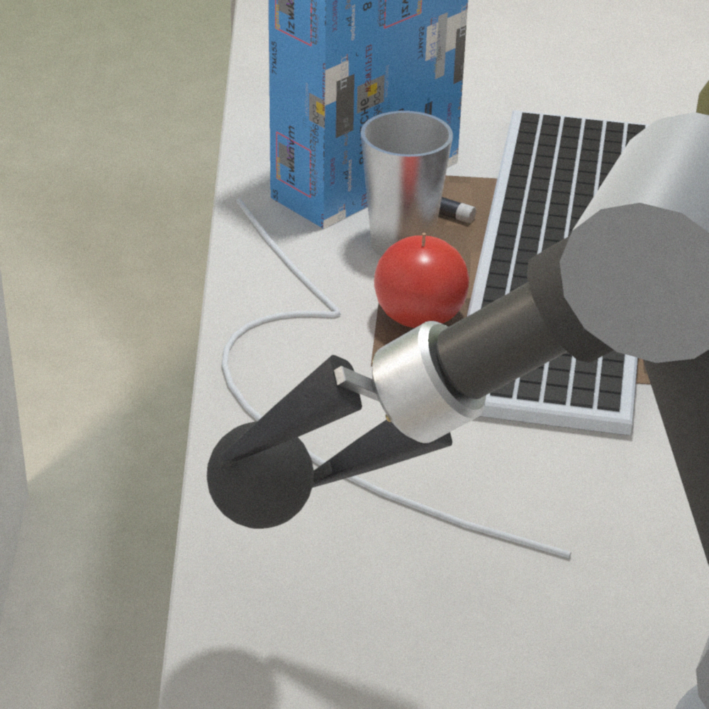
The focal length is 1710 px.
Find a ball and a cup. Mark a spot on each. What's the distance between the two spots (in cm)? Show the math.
Ball: pixel (261, 482), depth: about 96.8 cm
Cup: pixel (404, 177), depth: about 132.3 cm
Offset across the image: about 22.8 cm
Depth offset = 132.3 - 96.8 = 35.5 cm
Distance = sqrt(offset across the image^2 + depth offset^2) = sqrt(22.8^2 + 35.5^2) = 42.2 cm
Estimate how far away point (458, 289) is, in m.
1.276
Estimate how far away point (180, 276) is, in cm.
271.3
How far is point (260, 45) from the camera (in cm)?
168.2
